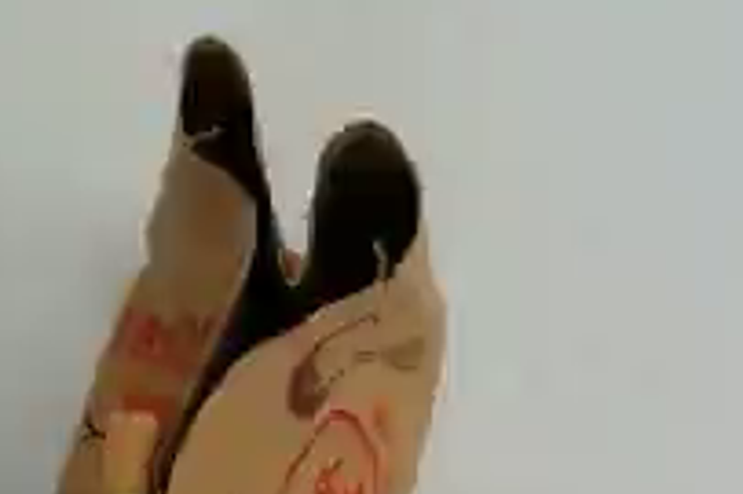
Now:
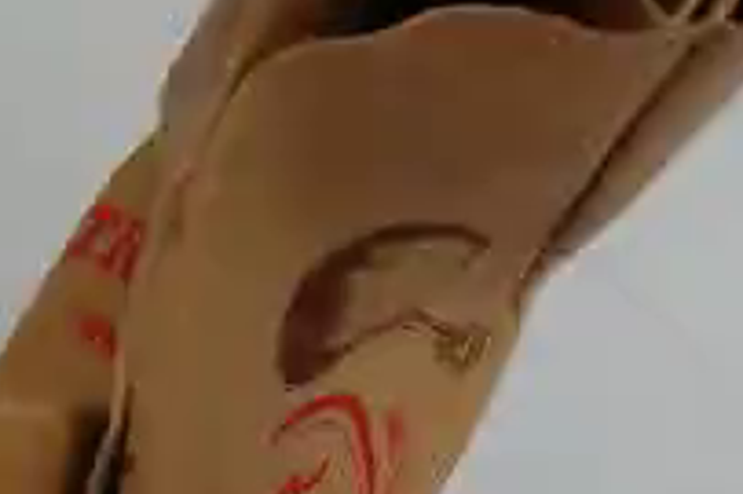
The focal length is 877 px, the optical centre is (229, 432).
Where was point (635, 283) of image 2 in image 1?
out of view
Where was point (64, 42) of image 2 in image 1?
out of view
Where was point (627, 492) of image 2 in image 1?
out of view
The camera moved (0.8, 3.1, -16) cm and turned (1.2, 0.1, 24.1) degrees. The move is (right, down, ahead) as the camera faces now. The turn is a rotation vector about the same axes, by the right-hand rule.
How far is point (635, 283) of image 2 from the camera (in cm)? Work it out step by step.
Match in image 1: out of view, so can't triangulate
Depth by eye ≈ 70.0 cm
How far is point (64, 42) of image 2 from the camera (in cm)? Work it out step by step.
Match in image 1: out of view, so can't triangulate
Depth by eye ≈ 66.4 cm
